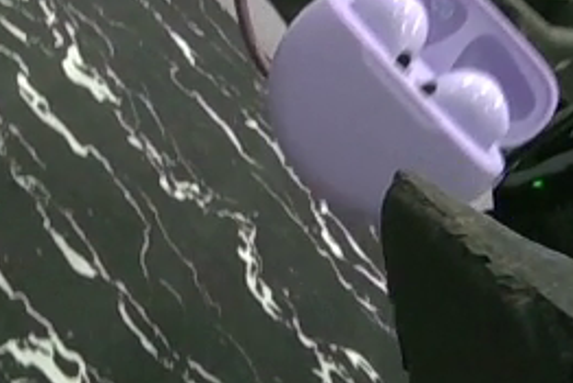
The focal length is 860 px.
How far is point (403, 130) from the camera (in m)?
0.160
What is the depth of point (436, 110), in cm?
15.9
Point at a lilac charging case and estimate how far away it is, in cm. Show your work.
Pixel: (357, 121)
Edge pixels: (310, 187), (492, 5)
Apparent size = √((492 - 310)² + (187 - 5)²) = 257 px
True size ≈ 5.2 cm
Distance from the camera = focal length × true size / apparent size = 860 × 5.2 / 257 = 17.4 cm
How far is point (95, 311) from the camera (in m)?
0.356
